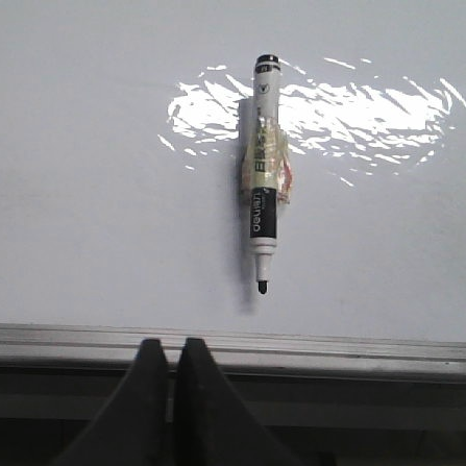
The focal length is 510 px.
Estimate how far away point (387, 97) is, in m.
0.341
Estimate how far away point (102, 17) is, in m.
0.339
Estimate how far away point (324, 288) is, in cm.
30.1
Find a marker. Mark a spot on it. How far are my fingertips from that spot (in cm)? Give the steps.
Where the fingertips would meet: pixel (173, 375), depth ≈ 11.6 cm
Marker: pixel (268, 151), depth ≈ 29.1 cm
Ahead = object depth - fingertip depth = 29.1 - 11.6 = 17.5 cm
Right of the fingertips ≈ 5.3 cm
Down from the fingertips ≈ -7.7 cm
Distance = sqrt(ahead^2 + right^2 + down^2) = sqrt(17.5^2 + 5.3^2 + (-7.7)^2) = 19.8 cm
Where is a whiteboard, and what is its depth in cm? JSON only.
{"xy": [41, 151], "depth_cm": 30.8}
